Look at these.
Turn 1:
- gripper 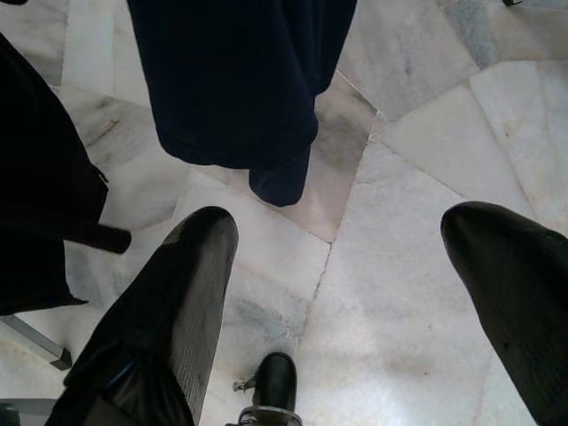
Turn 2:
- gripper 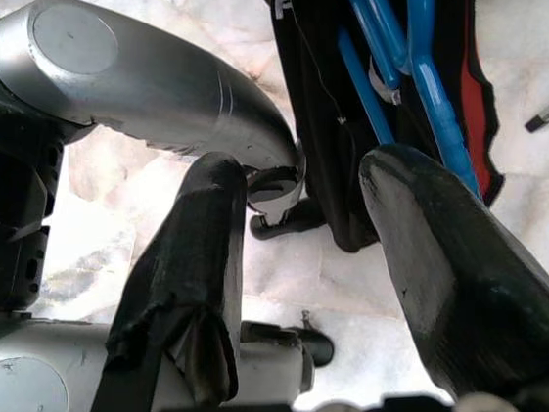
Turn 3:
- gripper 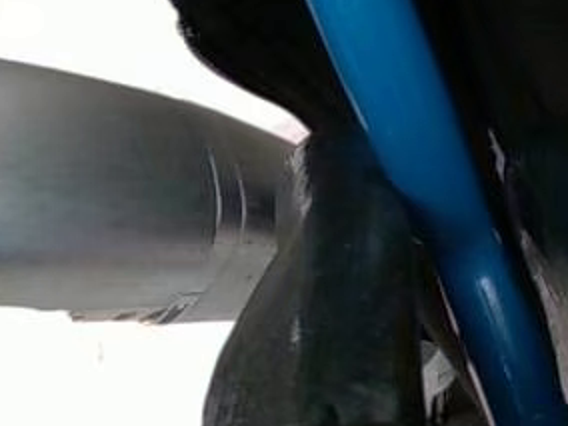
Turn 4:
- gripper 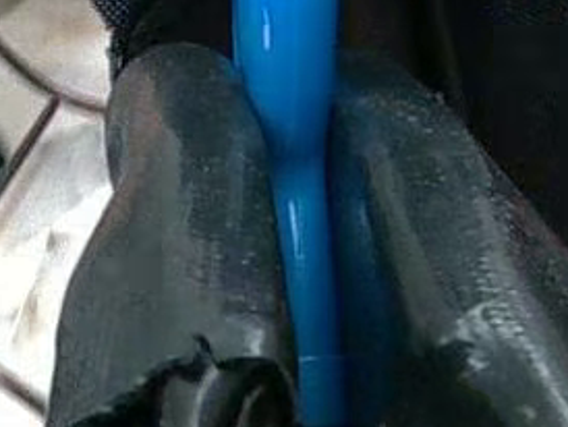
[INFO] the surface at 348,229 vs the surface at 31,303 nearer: the surface at 348,229
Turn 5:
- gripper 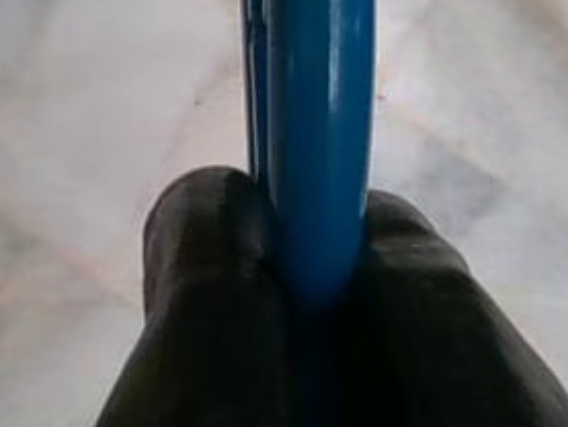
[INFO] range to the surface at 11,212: 0.630 metres
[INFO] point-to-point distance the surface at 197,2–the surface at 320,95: 0.633 metres
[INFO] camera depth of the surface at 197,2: 0.678 metres
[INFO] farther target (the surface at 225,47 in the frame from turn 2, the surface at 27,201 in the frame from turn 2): the surface at 225,47 in the frame from turn 2
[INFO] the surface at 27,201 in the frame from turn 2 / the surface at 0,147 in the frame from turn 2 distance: 0.035 metres
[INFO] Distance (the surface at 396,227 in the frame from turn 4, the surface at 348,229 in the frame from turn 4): 0.008 metres
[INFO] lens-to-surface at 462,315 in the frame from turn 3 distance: 0.079 metres
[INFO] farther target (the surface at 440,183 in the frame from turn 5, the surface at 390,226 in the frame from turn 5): the surface at 440,183 in the frame from turn 5
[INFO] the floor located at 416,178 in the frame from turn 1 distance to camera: 0.692 metres
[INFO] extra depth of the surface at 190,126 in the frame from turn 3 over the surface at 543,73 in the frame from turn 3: 0.207 metres
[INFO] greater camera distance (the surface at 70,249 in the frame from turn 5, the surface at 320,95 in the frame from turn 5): the surface at 70,249 in the frame from turn 5
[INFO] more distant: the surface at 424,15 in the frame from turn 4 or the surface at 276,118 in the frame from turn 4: the surface at 424,15 in the frame from turn 4
